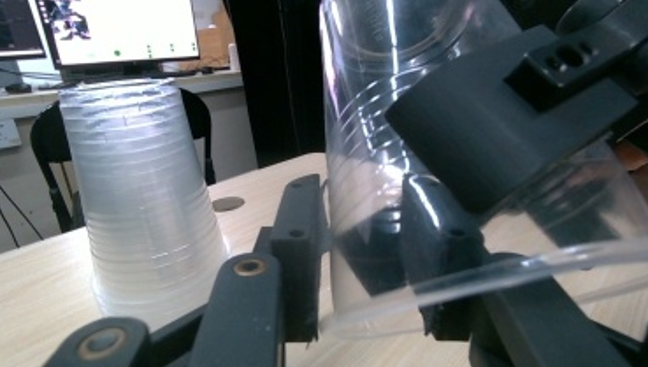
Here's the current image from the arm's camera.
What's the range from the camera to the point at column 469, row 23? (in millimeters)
Roughly 107 millimeters from the viewpoint.
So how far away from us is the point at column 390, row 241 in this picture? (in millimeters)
That's 78 millimeters.
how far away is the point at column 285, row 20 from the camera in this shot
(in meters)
It's 1.338 meters away.
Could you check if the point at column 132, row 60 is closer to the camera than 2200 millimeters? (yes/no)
yes
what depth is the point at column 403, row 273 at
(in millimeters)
I'd estimate 75 millimeters.
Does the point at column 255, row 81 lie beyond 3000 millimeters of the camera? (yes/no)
no
